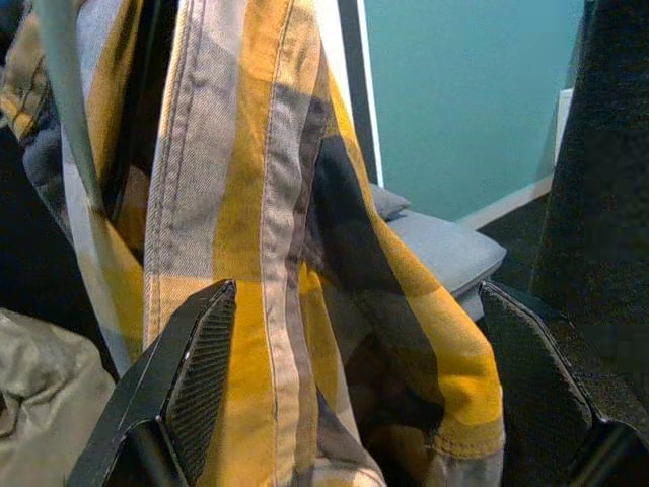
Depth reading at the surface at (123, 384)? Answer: 77 mm
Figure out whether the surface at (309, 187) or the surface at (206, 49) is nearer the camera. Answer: the surface at (206, 49)
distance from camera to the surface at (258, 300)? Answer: 128 mm
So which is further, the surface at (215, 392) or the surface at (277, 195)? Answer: the surface at (277, 195)
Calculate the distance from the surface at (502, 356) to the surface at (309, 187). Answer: 83 mm
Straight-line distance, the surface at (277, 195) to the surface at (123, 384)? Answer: 71 mm
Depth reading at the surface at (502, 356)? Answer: 100 mm
